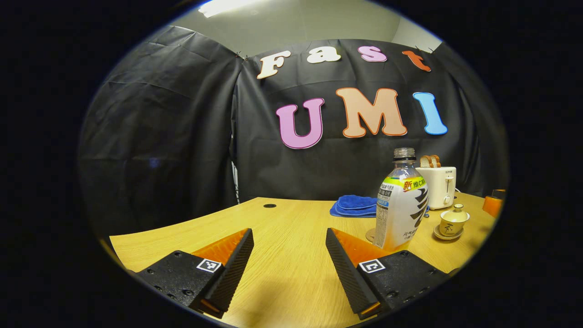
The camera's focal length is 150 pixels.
From where the picture was taken, the spot at pixel (274,140) is about 87.1 cm away.
The camera sees the spot at pixel (319,209) at a depth of 58.4 cm.
The estimated depth of the spot at pixel (172,123) from the camera is 62.5 cm.
Looking at the spot at pixel (286,131) and the spot at pixel (287,217), the camera sits closer to the spot at pixel (287,217).
The distance of the spot at pixel (305,139) from the spot at pixel (319,209) is about 44.0 cm.
The spot at pixel (281,173) lies at roughly 85.0 cm from the camera.
The spot at pixel (305,139) lies at roughly 80.3 cm from the camera.
